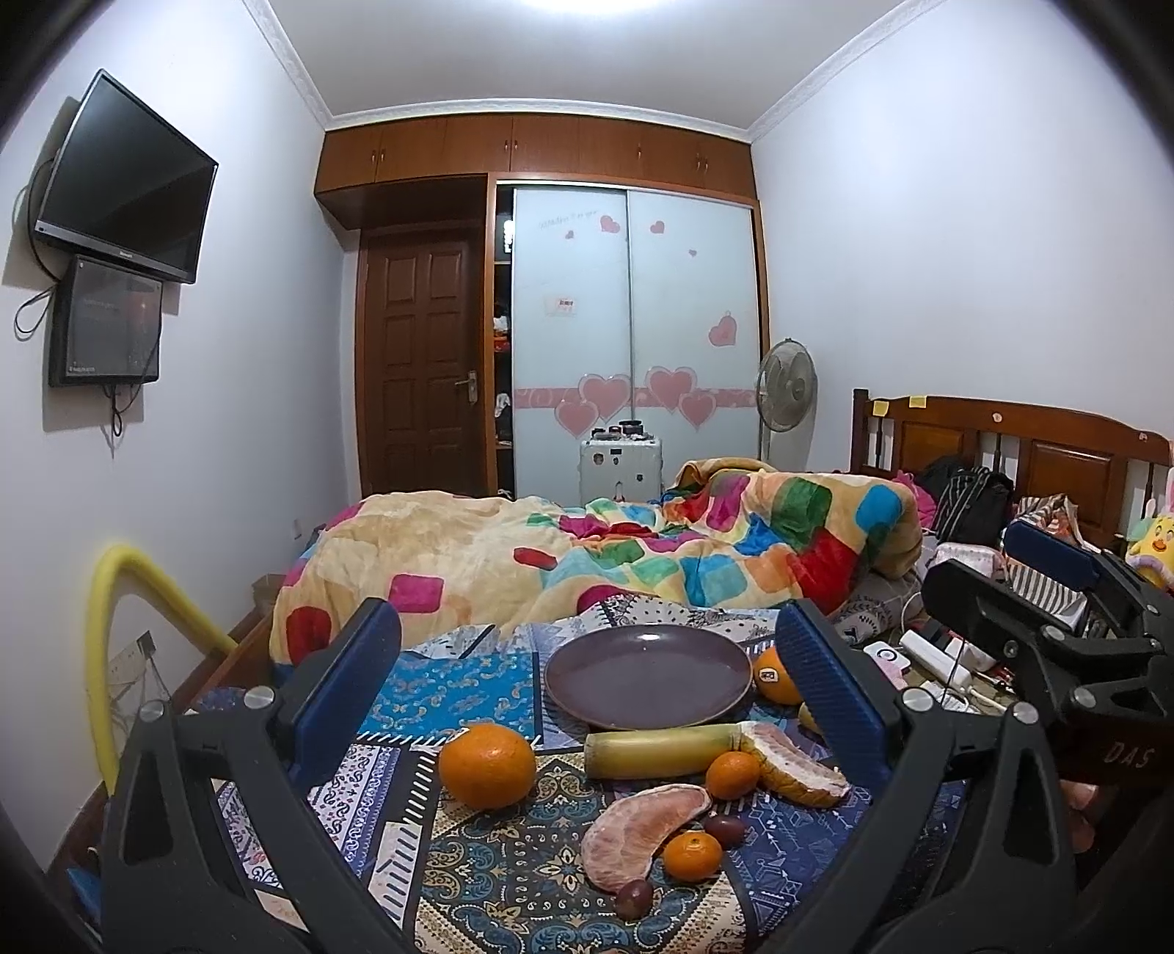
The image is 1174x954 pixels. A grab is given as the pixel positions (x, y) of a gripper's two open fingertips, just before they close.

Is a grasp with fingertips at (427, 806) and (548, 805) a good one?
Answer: No

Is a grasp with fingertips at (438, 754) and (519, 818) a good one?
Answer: Yes

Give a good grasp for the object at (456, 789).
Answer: [[430, 771], [552, 773]]

